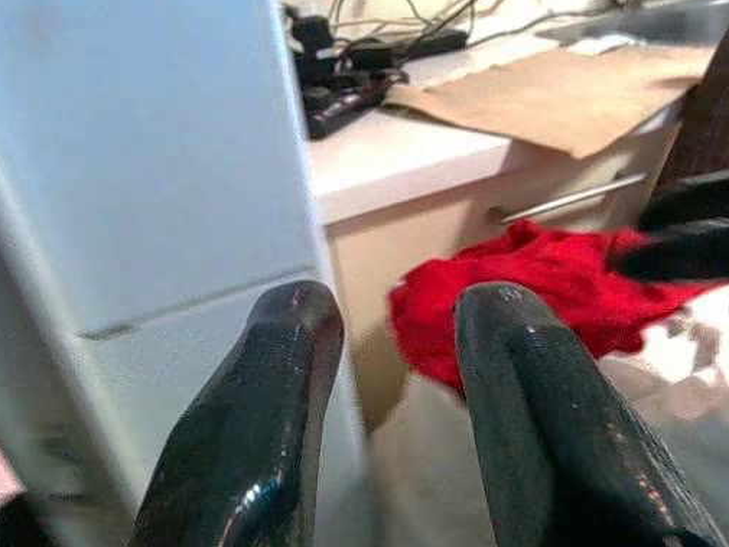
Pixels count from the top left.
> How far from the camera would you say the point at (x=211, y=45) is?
23.0 cm
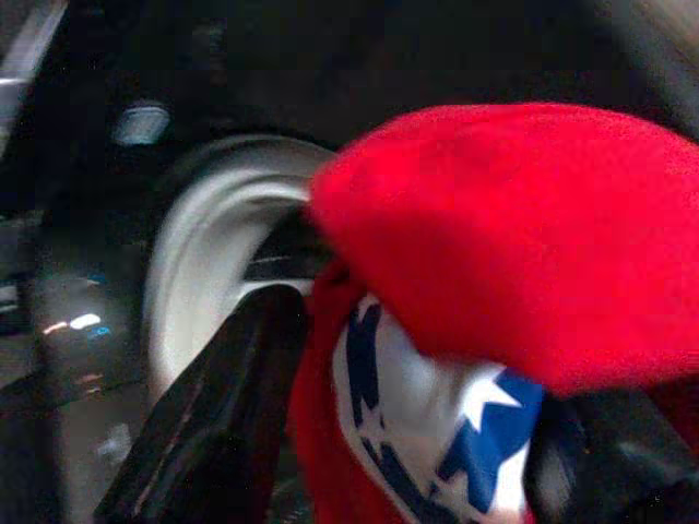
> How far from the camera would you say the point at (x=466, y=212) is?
6.2 cm
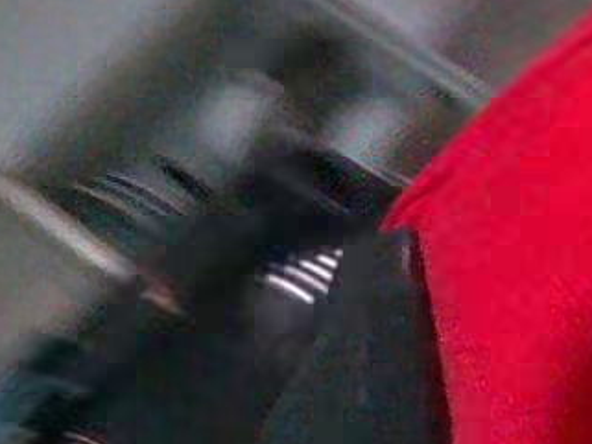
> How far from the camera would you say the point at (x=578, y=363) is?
6.0 cm
